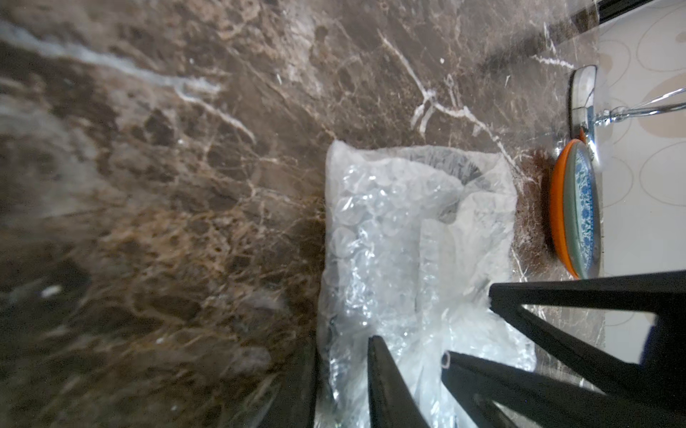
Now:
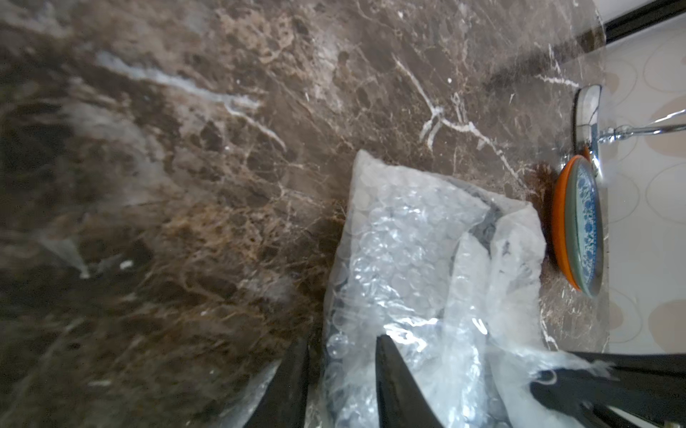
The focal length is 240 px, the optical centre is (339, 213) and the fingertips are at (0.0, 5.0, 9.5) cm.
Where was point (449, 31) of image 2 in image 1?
[440, 6]
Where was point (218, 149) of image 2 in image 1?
[168, 143]
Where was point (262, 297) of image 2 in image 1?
[233, 316]
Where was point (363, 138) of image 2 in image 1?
[347, 126]
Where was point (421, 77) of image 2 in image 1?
[410, 57]
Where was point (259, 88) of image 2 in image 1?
[219, 68]
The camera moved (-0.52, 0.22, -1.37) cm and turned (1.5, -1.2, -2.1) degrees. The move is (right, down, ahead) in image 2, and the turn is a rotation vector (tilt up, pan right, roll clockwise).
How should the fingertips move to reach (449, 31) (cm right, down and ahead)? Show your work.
Match in image 1: (440, 6)
Lens distortion: small
Corrected for the turn = (440, 6) rotated by (-1.5, 1.2, 2.1) degrees = (451, 19)
Disparity in y = 19 - 31 = -12 px
Pixels from centre = 19 - 213 = -194 px
Depth = (focal length · move down - pixels from centre · move ahead) / disparity = (240 · 0.22 - (-194) · (-1.37)) / (-12) = (52.8 - 265.78) / (-12) = -212.98 / (-12) = 17.7 cm
Right of the camera ≈ 8.2 cm
Down from the camera ≈ -12.6 cm
From the fingertips = (right, down, depth) - fingertips = (8.2, -12.6, 17.7) - (0.0, 5.0, 9.5) = (8.2, -17.6, 8.2) cm
Between the fingers? no
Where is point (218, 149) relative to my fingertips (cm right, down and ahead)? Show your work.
Match in image 1: (168, 143)
Lens distortion: small
Corrected for the turn = (168, 143) rotated by (-1.5, 1.2, 2.1) degrees = (179, 145)
Disparity in x = 179 - 218 = -39 px
Pixels from centre = 179 - 339 = -160 px
Depth = (focal length · move right - pixels from centre · move ahead) / disparity = (240 · (-0.52) - (-160) · (-1.37)) / (-39) = (-124.8 - 219.2) / (-39) = -344 / (-39) = 8.8 cm
Right of the camera ≈ -4.5 cm
Down from the camera ≈ -2.2 cm
From the fingertips = (right, down, depth) - fingertips = (-4.5, -2.2, 8.8) - (0.0, 5.0, 9.5) = (-4.5, -7.2, -0.7) cm
Between the fingers? no
